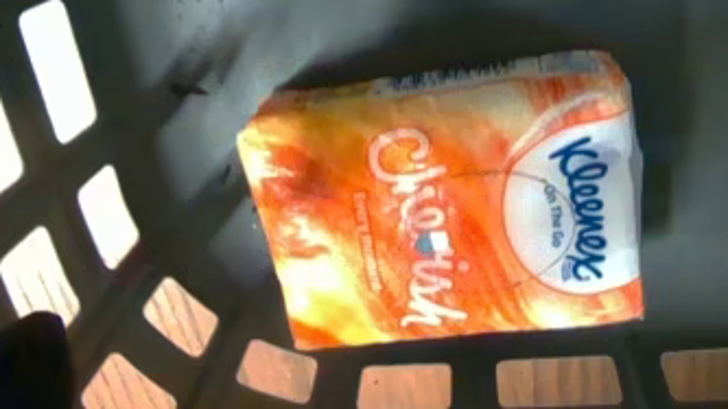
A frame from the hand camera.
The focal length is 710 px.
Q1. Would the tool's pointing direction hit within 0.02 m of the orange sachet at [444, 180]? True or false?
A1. True

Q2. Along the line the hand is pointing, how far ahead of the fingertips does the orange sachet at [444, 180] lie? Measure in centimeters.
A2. 4.3 cm

